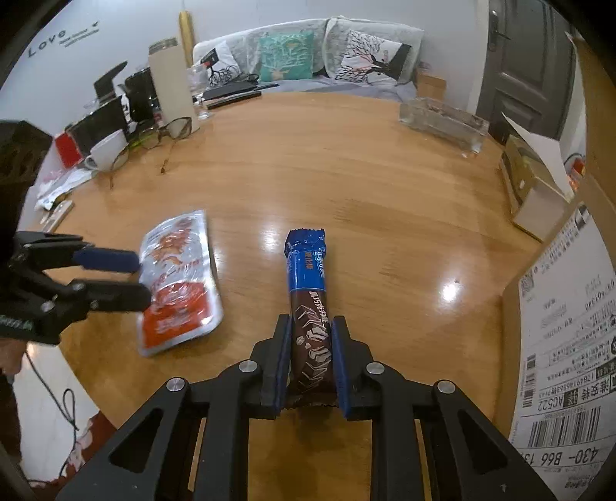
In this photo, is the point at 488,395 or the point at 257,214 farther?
the point at 257,214

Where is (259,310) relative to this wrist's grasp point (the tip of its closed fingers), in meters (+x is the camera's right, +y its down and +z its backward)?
(-0.029, -0.008, -0.009)

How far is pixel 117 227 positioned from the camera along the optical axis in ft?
0.658

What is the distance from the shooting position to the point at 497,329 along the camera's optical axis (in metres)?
0.117

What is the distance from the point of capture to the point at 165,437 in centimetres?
4.1

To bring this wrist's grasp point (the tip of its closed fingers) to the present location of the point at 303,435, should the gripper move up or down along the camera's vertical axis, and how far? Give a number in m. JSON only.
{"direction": "down", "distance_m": 0.048}

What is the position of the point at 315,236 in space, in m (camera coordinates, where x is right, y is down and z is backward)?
(0.005, -0.017, -0.151)

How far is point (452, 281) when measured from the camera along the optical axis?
14.3 centimetres

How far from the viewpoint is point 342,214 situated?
0.613 ft

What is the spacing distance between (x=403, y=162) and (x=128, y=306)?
0.291 metres

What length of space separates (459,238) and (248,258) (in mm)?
169

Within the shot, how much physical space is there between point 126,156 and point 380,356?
20.23 inches

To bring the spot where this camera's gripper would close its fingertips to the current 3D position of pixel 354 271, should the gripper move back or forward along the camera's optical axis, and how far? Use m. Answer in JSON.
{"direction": "forward", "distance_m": 0.023}

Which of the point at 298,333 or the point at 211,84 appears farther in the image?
the point at 211,84

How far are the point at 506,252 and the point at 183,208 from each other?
12.06 inches

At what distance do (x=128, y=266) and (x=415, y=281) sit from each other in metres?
0.214

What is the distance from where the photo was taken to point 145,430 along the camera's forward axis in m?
0.045

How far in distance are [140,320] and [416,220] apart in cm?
22.1

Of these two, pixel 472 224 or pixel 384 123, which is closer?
pixel 472 224

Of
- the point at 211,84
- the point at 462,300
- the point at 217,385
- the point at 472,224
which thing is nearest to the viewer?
the point at 217,385

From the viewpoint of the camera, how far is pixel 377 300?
0.454ft

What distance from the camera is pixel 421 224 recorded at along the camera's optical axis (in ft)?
0.582

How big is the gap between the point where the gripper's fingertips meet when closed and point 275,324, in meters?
0.019

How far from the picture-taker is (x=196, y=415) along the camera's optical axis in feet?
0.201

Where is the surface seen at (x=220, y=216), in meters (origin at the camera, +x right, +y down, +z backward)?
(-0.075, -0.041, -0.195)

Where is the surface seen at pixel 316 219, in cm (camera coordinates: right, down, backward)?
(0.8, -3.4, -18.5)

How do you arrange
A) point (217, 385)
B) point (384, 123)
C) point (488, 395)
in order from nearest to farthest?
point (217, 385)
point (488, 395)
point (384, 123)
